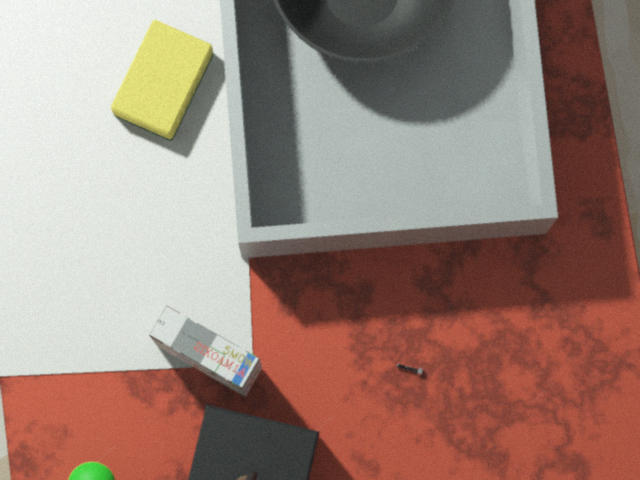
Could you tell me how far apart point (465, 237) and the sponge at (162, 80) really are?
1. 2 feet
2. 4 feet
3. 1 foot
3
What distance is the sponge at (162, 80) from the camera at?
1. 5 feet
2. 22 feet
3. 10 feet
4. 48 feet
1
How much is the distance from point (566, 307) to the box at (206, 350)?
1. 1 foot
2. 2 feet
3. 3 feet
1
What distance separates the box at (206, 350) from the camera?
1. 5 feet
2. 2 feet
1
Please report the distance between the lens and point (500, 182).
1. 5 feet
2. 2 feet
1
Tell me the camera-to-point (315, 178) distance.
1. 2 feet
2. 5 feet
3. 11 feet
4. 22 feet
2
